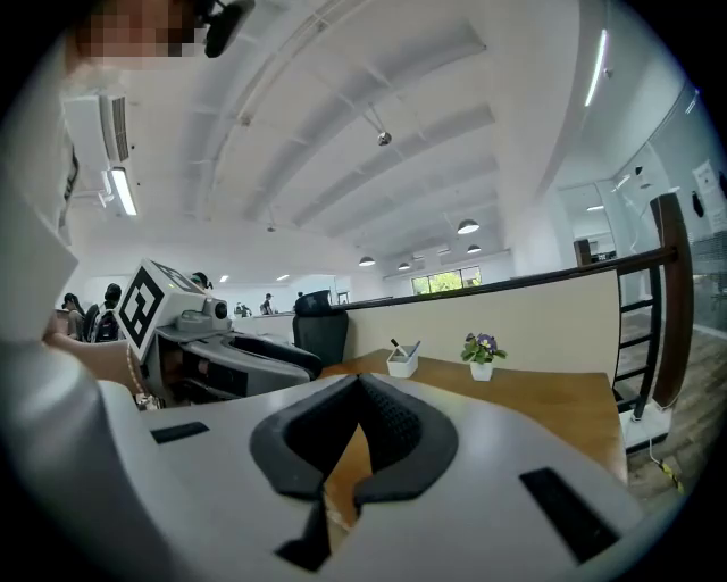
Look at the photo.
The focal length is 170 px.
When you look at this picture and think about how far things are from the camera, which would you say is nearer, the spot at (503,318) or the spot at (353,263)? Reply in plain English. The spot at (503,318), by the look of it.
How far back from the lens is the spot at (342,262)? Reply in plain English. Close to 5.85 m.
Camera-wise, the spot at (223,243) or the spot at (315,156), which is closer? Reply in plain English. The spot at (315,156) is closer.
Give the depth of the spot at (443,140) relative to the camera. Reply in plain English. Roughly 2.44 m.
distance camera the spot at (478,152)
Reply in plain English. Roughly 2.60 m.
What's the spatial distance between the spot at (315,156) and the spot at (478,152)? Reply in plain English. Around 3.27 m, point to point.
